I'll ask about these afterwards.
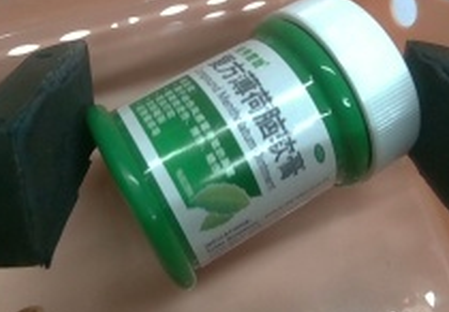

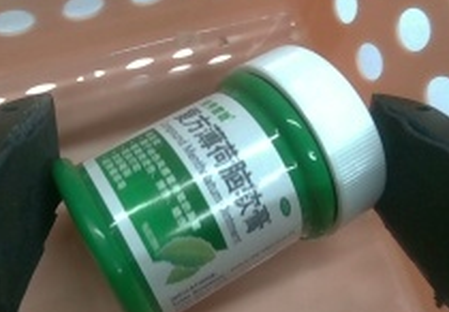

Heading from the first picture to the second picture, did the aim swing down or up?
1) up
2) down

1

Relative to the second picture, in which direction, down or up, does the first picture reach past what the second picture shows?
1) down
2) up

1

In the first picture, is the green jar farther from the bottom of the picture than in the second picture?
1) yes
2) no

1

